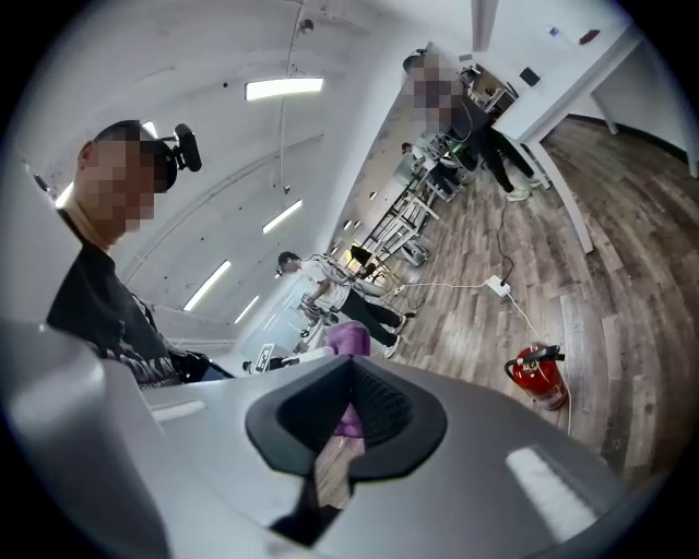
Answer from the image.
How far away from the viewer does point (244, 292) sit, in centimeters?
about 506.8 centimeters

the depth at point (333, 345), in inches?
about 8.7 inches

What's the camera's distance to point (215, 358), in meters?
about 3.970 meters

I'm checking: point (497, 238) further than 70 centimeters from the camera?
yep

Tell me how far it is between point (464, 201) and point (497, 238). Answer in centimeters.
about 172.6 centimeters

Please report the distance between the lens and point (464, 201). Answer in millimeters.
about 2532 millimeters

